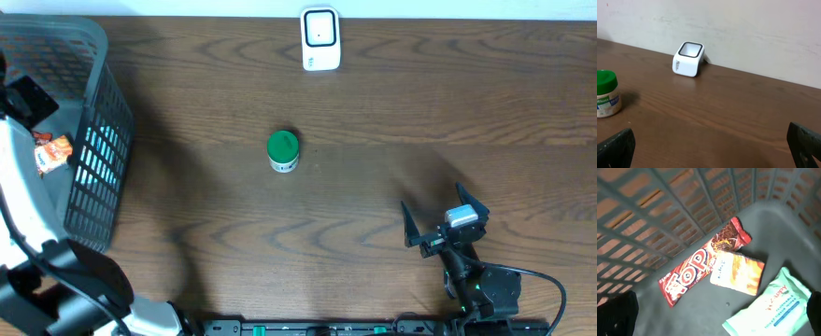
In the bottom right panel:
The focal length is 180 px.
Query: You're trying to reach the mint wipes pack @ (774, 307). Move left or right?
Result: right
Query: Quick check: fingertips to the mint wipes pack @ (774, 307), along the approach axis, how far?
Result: 4.3 in
